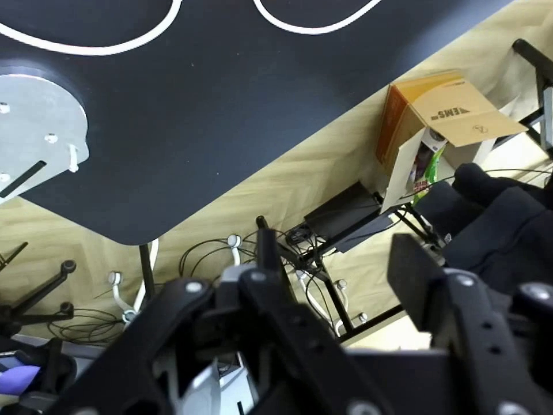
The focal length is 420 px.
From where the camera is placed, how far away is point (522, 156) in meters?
2.491

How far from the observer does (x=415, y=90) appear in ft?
5.579

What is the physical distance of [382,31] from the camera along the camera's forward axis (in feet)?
2.130

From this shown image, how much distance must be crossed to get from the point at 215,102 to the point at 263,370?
1.909 ft

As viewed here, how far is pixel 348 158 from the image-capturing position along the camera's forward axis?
1.995m

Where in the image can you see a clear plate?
(4, 132)

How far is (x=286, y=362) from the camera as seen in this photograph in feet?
0.288

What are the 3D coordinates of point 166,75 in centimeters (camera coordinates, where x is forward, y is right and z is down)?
(58.3, -15.4, -18.4)

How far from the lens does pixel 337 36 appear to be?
0.628 m

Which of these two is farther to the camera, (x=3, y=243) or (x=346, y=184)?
(x=346, y=184)

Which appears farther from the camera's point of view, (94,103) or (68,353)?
(68,353)

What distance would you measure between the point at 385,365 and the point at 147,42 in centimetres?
54.5

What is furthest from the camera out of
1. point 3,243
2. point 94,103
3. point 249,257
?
point 249,257

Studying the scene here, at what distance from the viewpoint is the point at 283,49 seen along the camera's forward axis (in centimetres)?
61.4

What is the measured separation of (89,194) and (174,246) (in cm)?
139.6

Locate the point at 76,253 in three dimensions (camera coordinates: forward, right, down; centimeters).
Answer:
(191.2, -92.0, 21.1)

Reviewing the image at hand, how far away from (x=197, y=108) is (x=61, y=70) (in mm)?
191

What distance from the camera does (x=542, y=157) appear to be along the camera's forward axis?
8.444 ft
